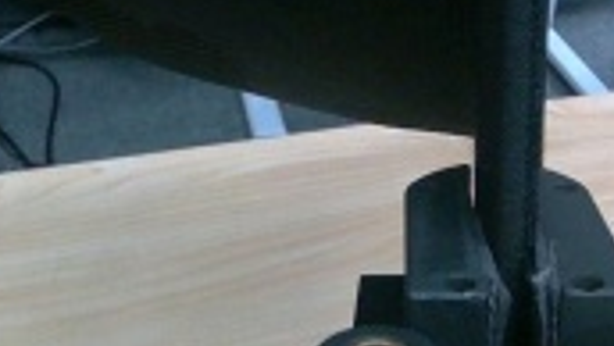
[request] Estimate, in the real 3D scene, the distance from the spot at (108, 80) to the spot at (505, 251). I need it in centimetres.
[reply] Around 159.4 cm
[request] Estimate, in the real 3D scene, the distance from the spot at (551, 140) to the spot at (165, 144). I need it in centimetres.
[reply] Around 101.7 cm
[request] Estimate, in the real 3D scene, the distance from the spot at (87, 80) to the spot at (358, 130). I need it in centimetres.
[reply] Around 120.2 cm
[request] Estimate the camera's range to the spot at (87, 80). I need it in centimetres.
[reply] Around 161.3 cm
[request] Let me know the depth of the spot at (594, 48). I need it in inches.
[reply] Around 68.5 in
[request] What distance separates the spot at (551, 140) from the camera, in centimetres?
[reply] Around 50.7 cm
